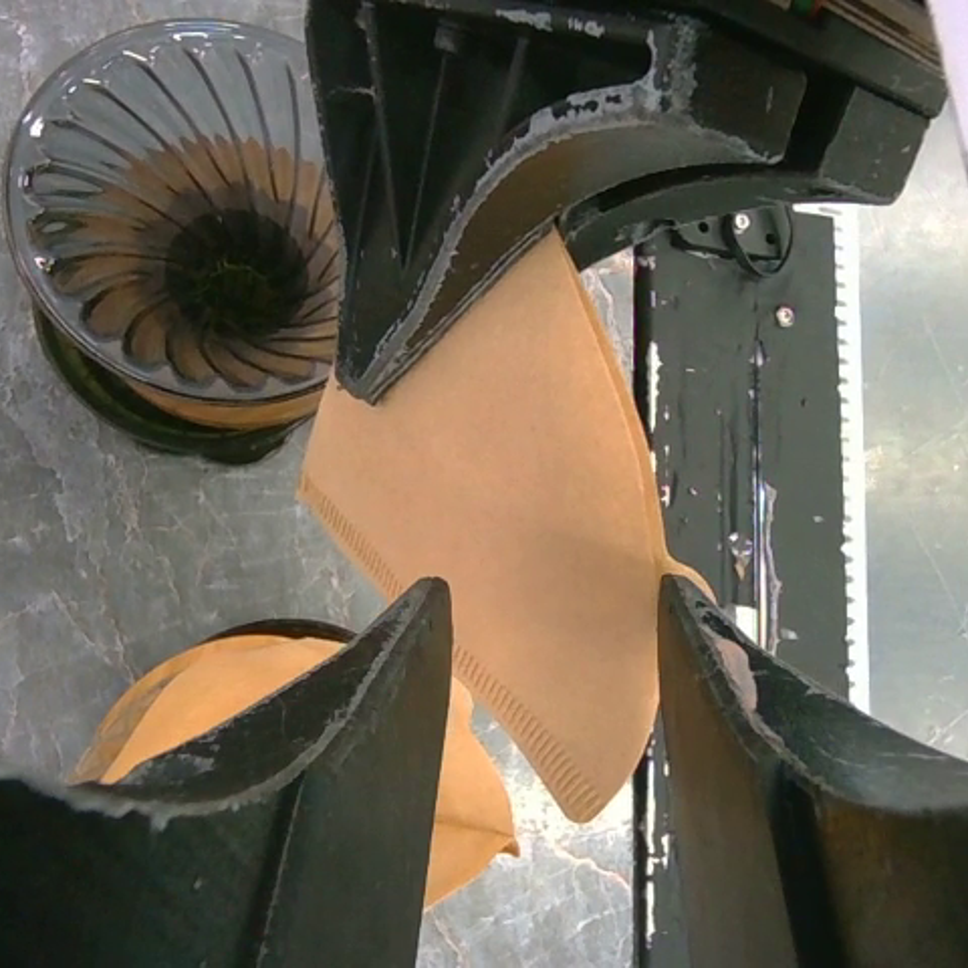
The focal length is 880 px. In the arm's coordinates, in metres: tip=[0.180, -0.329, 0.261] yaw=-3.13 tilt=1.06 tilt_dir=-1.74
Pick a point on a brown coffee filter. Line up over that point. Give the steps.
Brown coffee filter: at (236, 670)
Where the gripper would land: (520, 598)
Offset right in the image ≈ -0.055 m
Offset up in the image ≈ -0.015 m
Image right, in the arm's axes = (cos(yaw), sin(yaw)) = (cos(-3.13), sin(-3.13)) = (-1.000, -0.012)
Image up, in the arm's axes = (-sin(yaw), cos(yaw)) = (0.012, -1.000)
Move = offset right × image right + offset up × image up = -0.055 × (-1.000, -0.012) + (-0.015) × (0.012, -1.000) = (0.055, 0.016) m
Target = tip + move = (0.180, -0.329) + (0.055, 0.016) = (0.235, -0.313) m
Length of the move = √(0.055² + 0.016²) = 0.057 m
Lined up before the move (within 0.02 m)? 0.057 ≥ 0.02, so no
